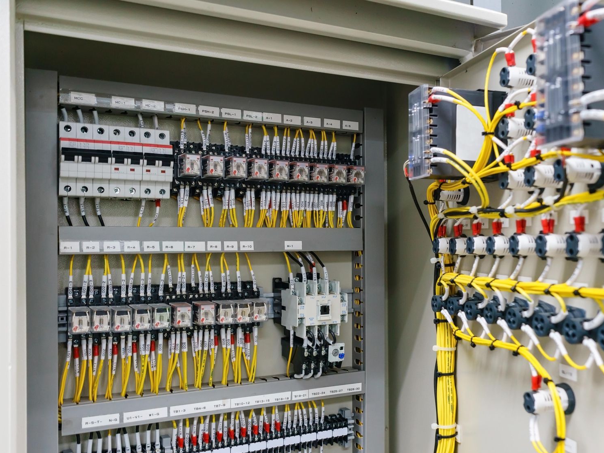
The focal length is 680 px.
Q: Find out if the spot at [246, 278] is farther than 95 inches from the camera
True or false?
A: False.
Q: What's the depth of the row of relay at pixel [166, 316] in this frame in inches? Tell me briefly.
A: Somewhere near 33.6 inches.
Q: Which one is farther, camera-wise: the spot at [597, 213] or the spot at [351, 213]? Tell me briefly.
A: The spot at [351, 213] is more distant.
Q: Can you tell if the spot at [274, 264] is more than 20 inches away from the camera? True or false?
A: True.
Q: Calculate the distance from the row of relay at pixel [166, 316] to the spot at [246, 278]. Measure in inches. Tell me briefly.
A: Looks like 5.7 inches.
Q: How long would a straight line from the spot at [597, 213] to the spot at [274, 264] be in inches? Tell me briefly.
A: Straight line: 20.4 inches.
